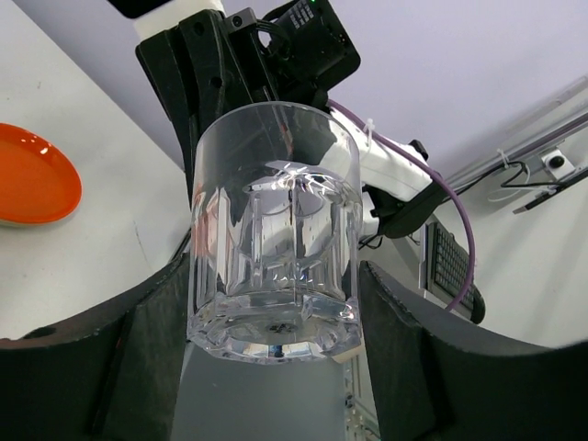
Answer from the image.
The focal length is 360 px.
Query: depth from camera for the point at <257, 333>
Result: 12.7 cm
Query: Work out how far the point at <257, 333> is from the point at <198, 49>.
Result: 16.7 cm
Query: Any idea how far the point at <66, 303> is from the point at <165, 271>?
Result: 39.5 cm
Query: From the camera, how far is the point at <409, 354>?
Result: 8.0 cm
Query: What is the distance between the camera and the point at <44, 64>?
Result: 60.7 cm
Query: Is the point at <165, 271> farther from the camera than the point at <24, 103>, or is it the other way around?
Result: The point at <24, 103>
